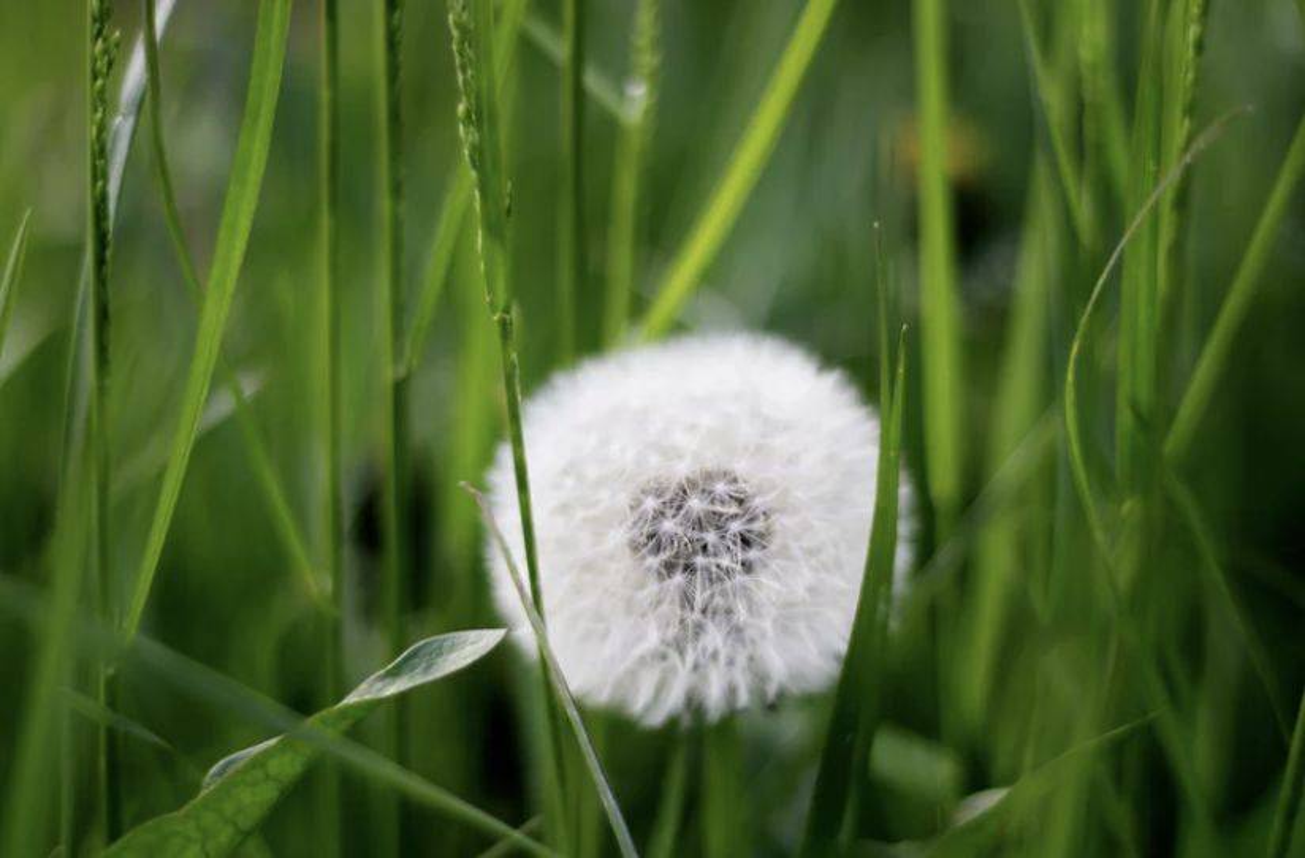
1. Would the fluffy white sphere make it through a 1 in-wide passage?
no
